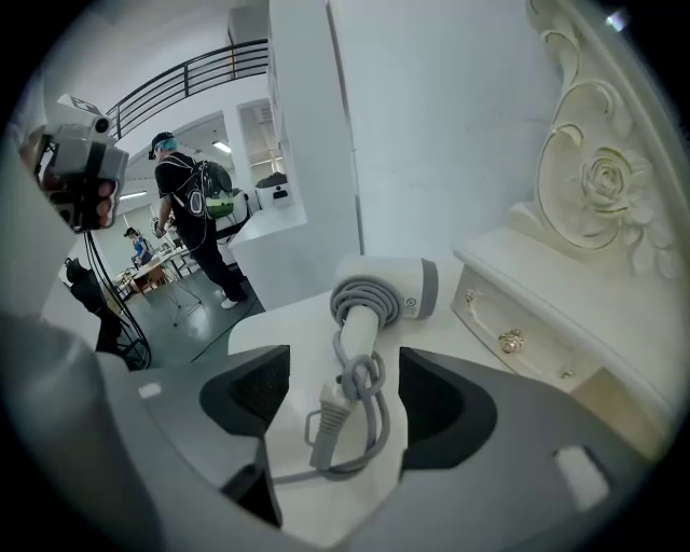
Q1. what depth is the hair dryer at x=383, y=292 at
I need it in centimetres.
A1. 16.2

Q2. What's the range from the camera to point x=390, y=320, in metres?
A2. 0.169

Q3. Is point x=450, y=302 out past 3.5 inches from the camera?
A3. Yes.

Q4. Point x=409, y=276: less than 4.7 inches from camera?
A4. No.

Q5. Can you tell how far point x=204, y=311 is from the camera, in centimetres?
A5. 155.7

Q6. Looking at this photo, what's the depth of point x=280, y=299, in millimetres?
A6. 830

